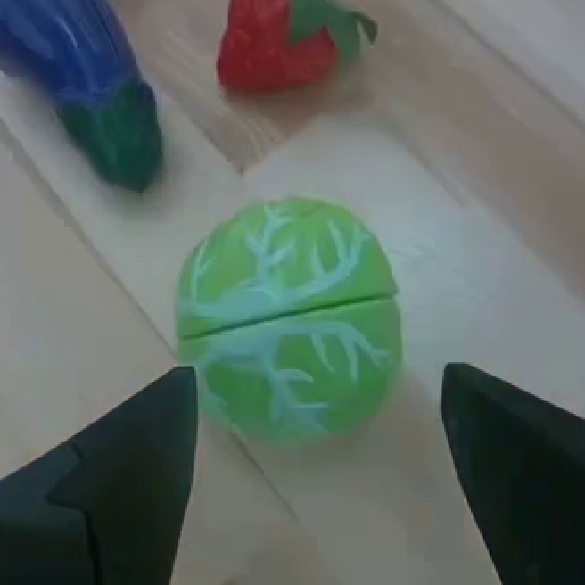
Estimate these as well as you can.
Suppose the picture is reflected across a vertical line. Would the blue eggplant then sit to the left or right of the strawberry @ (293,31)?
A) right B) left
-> A)
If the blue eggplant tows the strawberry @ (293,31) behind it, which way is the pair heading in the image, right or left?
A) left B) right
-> A)
